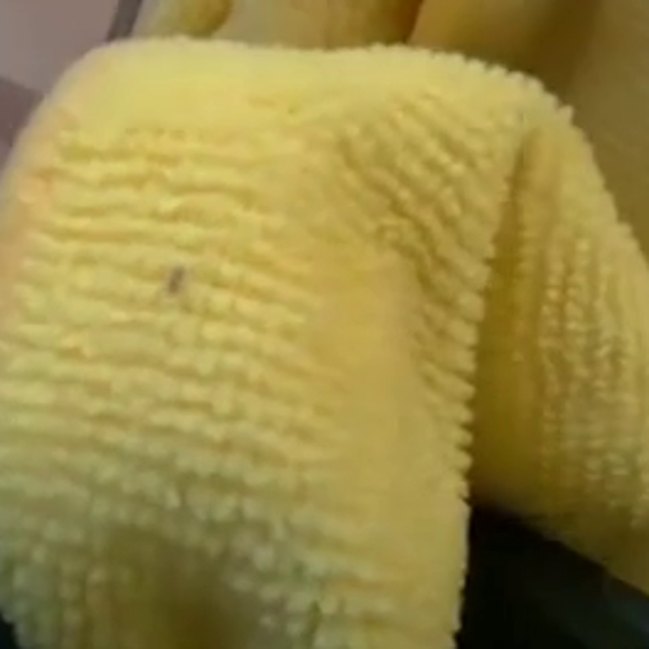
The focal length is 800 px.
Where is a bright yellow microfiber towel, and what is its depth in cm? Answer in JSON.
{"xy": [315, 296], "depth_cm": 6.2}
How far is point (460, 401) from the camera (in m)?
0.069
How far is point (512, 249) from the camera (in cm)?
6.8
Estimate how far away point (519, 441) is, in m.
0.073
